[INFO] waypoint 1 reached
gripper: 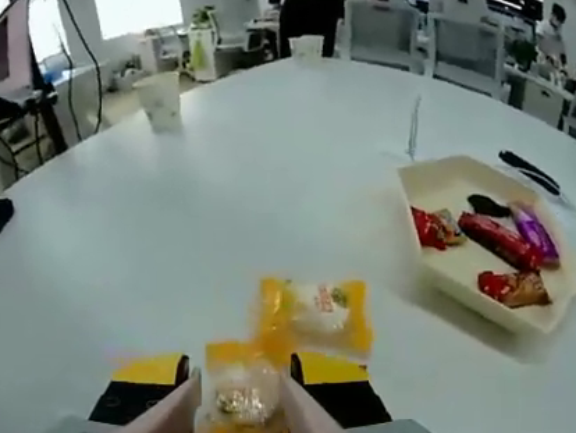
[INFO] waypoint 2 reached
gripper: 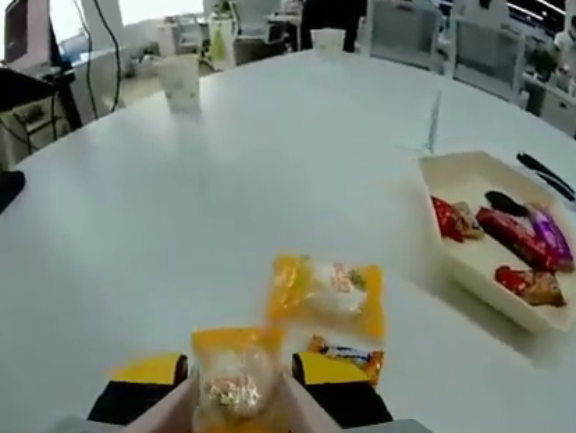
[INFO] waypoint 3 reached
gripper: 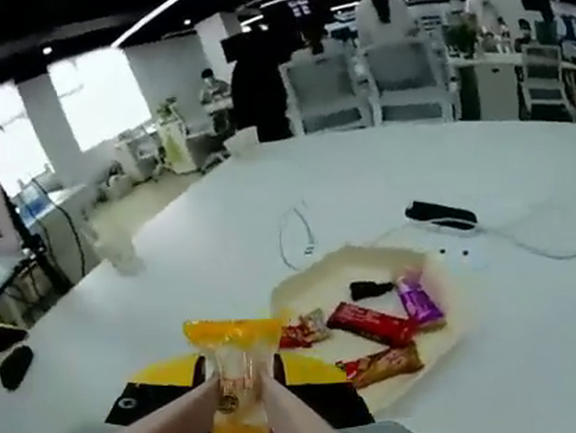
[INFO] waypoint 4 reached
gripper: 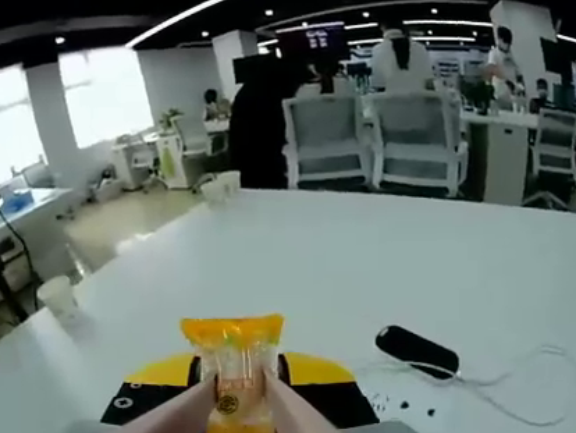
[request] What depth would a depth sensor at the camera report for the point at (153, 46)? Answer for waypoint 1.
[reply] 3.404 meters.
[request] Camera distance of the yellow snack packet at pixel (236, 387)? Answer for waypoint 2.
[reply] Its depth is about 0.112 meters.
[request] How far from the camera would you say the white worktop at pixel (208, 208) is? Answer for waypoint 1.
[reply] Estimated at 0.267 meters.
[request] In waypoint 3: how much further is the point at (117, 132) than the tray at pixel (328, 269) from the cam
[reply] Roughly 3.963 meters farther from the camera.
